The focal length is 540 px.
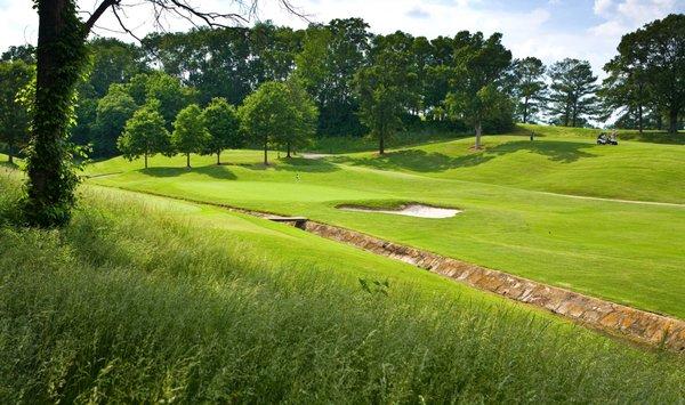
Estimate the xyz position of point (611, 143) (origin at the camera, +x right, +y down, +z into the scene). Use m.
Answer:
(31.00, -6.84, 62.28)

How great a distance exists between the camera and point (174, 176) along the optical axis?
55.9m

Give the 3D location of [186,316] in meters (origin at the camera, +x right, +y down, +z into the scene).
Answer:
(-1.57, 1.15, 5.44)

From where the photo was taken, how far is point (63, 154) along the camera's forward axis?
1151 cm

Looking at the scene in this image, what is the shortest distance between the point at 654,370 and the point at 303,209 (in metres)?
21.4

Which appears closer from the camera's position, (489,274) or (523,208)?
(489,274)

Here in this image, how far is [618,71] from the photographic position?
76500mm

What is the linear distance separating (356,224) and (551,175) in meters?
32.3

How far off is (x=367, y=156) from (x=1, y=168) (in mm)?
52882

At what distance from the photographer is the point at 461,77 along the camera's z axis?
7119 cm

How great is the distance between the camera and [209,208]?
23.9m

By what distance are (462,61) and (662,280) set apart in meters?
63.1

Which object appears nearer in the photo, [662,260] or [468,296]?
[468,296]

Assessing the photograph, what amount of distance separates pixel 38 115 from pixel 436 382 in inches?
401

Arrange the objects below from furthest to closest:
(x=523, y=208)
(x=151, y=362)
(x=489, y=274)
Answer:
(x=523, y=208) → (x=489, y=274) → (x=151, y=362)

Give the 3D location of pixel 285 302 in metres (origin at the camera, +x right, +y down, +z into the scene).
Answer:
(-0.66, 1.17, 6.30)

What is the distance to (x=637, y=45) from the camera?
7350 cm

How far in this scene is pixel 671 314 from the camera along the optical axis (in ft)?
38.1

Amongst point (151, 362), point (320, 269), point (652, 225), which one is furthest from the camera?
point (652, 225)

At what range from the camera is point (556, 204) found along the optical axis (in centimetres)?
3228

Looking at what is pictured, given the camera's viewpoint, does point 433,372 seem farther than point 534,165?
No

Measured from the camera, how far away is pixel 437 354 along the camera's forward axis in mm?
5297

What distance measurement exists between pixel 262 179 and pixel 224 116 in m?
18.0
